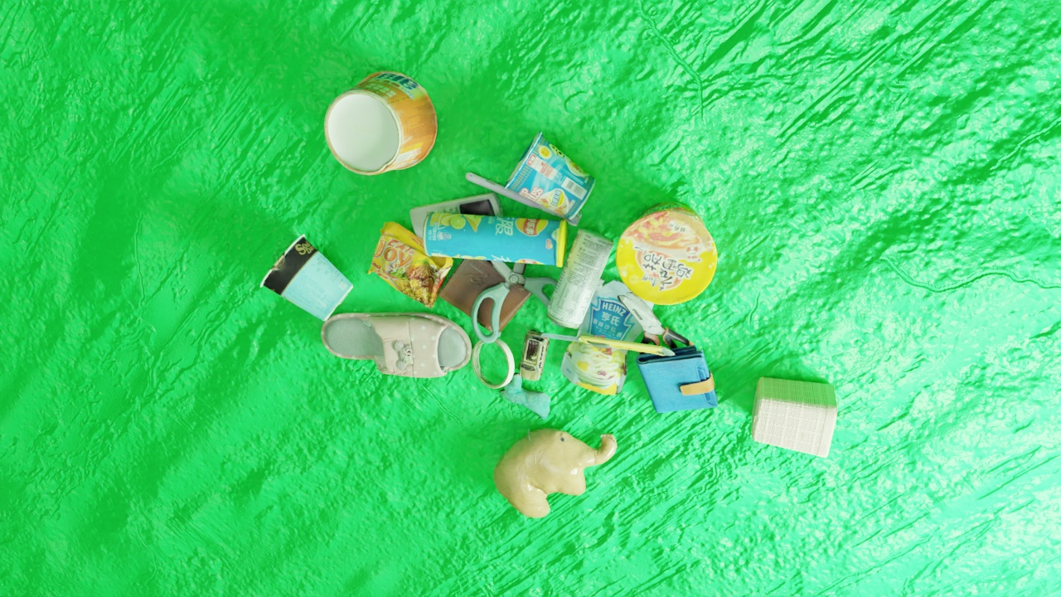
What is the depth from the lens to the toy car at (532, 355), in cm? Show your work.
Edges: (539, 331), (529, 380)
Physical size across the line of sight ~ 8.2 cm
Size in pixels = sqrt((539 - 529)**2 + (380 - 331)**2) = 50 px
Focal length ~ 760 px
Depth = focal length * physical size / size in pixels = 760 * 8.2 / 50 = 124.6 cm
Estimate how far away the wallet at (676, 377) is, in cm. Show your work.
Edges: (646, 386), (711, 374)
Physical size across the line of sight ~ 10.4 cm
Size in pixels = sqrt((711 - 646)**2 + (386 - 374)**2) = 66 px
Depth = focal length * physical size / size in pixels = 760 * 10.4 / 66 = 119.8 cm
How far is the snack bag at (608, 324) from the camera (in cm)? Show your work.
Edges: (624, 284), (582, 387)
Physical size across the line of sight ~ 17.8 cm
Size in pixels = sqrt((624 - 582)**2 + (387 - 284)**2) = 111 px
Depth = focal length * physical size / size in pixels = 760 * 17.8 / 111 = 121.9 cm
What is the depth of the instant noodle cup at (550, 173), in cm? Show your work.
Edges: (520, 159), (587, 199)
Physical size across the line of sight ~ 11.4 cm
Size in pixels = sqrt((587 - 520)**2 + (199 - 159)**2) = 78 px
Depth = focal length * physical size / size in pixels = 760 * 11.4 / 78 = 111.1 cm
